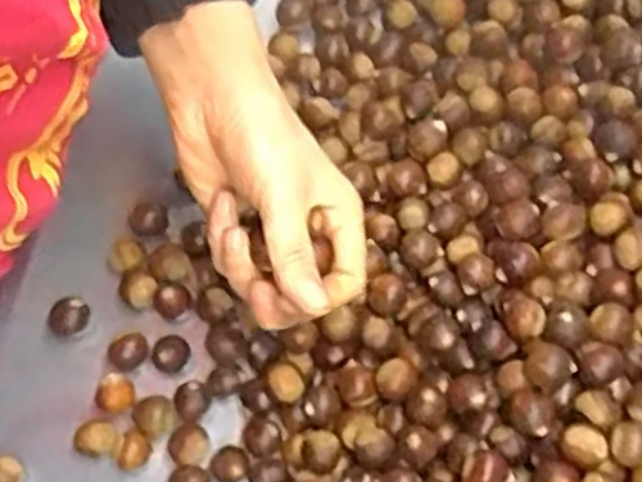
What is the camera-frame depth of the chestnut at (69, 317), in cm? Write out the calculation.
Edge pixels: (48, 316), (90, 316)
Physical size across the view ~ 2.5 cm
Size in pixels = 90 - 48 = 42 px
Focal length ~ 920 px
Depth = focal length * physical size / size in pixels = 920 * 2.5 / 42 = 54.8 cm
